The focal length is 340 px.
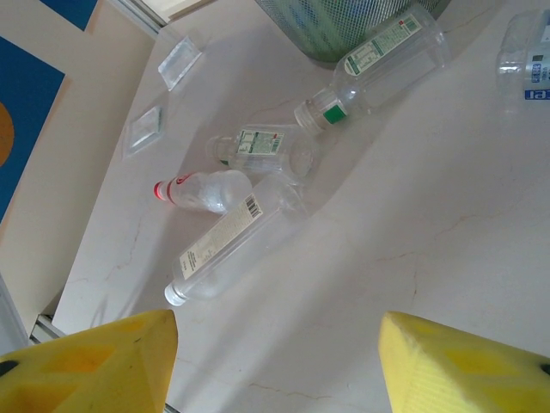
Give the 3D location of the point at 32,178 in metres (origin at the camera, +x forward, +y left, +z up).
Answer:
(0.671, 0.484, 0.056)

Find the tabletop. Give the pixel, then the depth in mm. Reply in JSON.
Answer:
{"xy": [430, 258], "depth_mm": 296}

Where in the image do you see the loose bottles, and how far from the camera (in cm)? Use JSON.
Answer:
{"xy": [233, 245], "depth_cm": 36.2}

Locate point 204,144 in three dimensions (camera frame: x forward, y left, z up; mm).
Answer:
(549, 111, 101)

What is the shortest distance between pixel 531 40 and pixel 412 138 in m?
0.119

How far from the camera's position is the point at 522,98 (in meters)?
0.285

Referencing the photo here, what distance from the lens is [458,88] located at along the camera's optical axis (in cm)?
33.1

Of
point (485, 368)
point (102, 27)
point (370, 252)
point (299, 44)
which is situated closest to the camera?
point (485, 368)

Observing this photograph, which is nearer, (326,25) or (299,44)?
(326,25)

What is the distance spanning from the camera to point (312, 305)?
1.138ft

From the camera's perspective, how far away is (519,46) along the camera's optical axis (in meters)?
0.257

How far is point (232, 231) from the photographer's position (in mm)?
366

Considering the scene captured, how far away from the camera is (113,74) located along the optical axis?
0.787 m

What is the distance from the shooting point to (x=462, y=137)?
314mm

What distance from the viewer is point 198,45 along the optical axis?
676 mm

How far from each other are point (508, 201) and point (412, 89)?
6.09 inches

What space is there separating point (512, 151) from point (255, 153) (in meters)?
0.245

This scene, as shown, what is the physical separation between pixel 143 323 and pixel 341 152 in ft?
1.107

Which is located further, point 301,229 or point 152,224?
point 152,224
